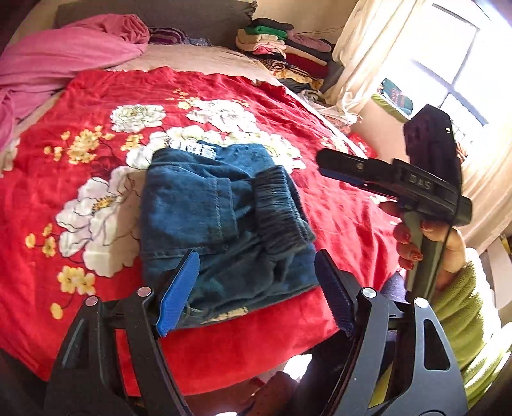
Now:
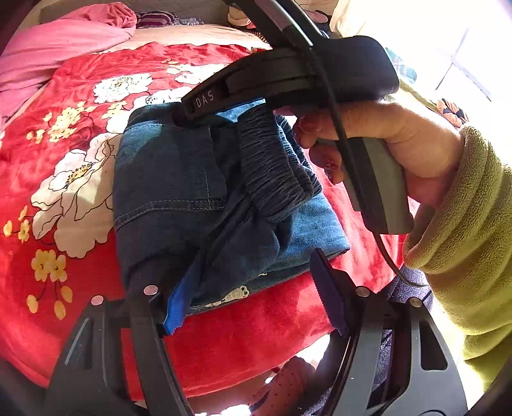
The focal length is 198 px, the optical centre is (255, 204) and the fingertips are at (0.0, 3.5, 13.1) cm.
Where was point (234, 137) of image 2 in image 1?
[249, 189]
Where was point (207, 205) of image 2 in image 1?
[221, 244]
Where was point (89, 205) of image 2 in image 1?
[115, 233]
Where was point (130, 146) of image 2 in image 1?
[154, 187]
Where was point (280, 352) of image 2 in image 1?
[269, 360]
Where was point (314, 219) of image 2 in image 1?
[299, 258]
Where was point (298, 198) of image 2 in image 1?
[299, 244]
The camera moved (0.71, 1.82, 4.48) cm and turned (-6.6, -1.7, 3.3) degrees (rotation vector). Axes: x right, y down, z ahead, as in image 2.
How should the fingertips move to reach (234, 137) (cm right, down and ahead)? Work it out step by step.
Match in image 1: (249, 189)
Lens distortion: too large to triangulate
Depth by eye ≈ 14.9 cm
Right of the camera ≈ -1.7 cm
Down from the camera ≈ -5.2 cm
From the fingertips = (right, down, depth) − fingertips = (-1.7, -5.2, 14.9) − (0.0, 3.5, 13.1) = (-1.7, -8.7, 1.8) cm
Between the fingers? no
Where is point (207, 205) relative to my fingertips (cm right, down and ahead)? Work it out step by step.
Match in image 1: (221, 244)
Lens distortion: small
Without the rotation = (221, 244) rotated by (6.6, 1.7, -3.3) degrees = (229, 222)
Shift in x = 229 − 207 = 22 px
Pixels from centre = 229 − 255 = -26 px
Depth = (focal length × move right − pixels from centre × move ahead) ÷ shift = (198 × 0.71 − (-26) × 4.48) ÷ 22 = (140.58 − (-116.48)) ÷ 22 = 257.06 ÷ 22 = 11.7 cm
Right of the camera = (x − centre x) × depth ÷ focal length = (207 − 255) × 11.7 ÷ 198 = -2.8 cm
Down from the camera = (y − centre y) × depth ÷ focal length = (205 − 204) × 11.7 ÷ 198 = 0.1 cm
From the fingertips = (right, down, depth) − fingertips = (-2.8, 0.1, 11.7) − (0.0, 3.5, 13.1) = (-2.8, -3.4, -1.4) cm
Between the fingers? no
